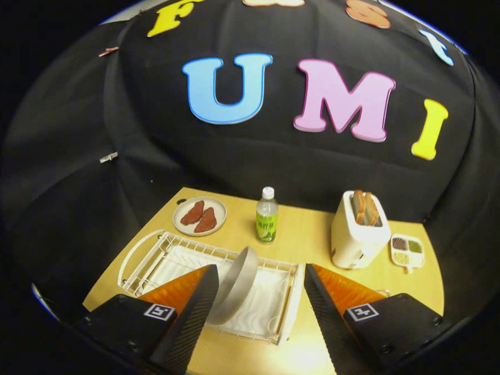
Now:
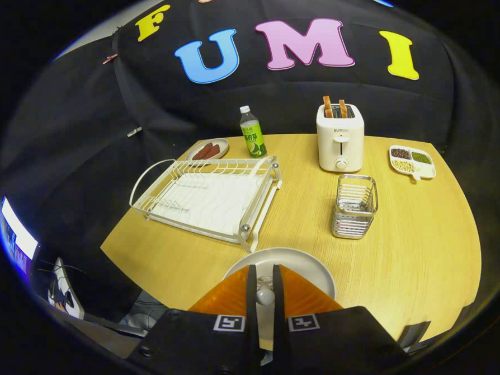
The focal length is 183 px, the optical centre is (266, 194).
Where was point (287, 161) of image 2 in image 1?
[297, 250]
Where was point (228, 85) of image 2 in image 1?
[237, 132]
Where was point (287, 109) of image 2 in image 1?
[296, 177]
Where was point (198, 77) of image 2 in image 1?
[203, 111]
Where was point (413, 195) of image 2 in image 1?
[403, 286]
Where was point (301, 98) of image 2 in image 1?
[314, 168]
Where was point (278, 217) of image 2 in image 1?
[299, 319]
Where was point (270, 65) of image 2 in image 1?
[298, 122]
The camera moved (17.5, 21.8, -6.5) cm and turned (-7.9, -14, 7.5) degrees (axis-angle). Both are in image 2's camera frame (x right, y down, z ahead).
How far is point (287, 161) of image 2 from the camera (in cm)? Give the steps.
Match in image 1: (297, 250)
Lens distortion: too large to triangulate
Depth by eye ≈ 57.6 cm
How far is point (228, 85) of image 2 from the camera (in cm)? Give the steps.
Match in image 1: (237, 132)
Lens distortion: too large to triangulate
Depth by eye ≈ 66.0 cm
